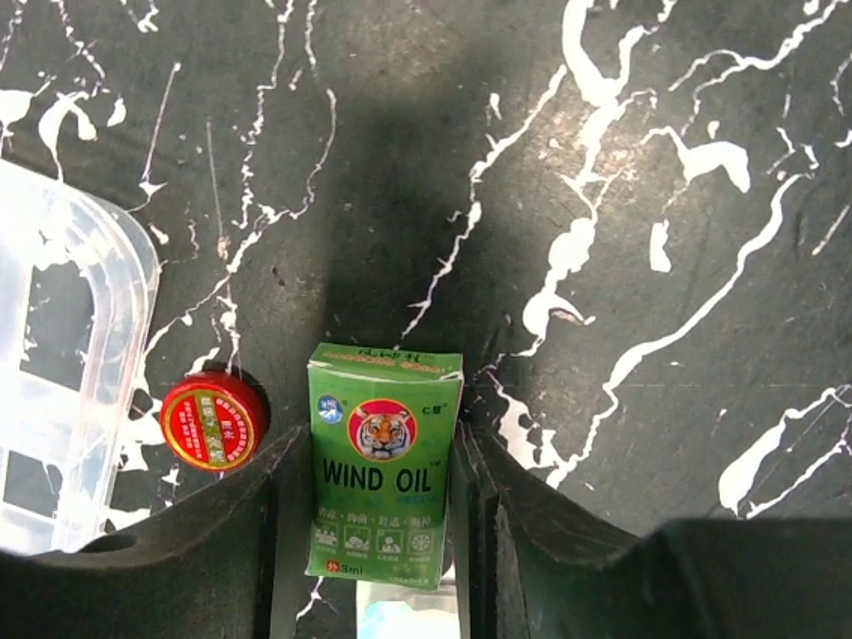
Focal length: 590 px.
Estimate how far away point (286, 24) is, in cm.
11.9
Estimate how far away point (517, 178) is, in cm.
12.7
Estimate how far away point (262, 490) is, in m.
0.095
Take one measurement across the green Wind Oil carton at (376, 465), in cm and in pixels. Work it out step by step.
Real size: about 5.5 cm
Edge pixels: (367, 578), (387, 351)
Size in the image = sqrt((387 - 367)^2 + (578 - 351)^2) = 228 px
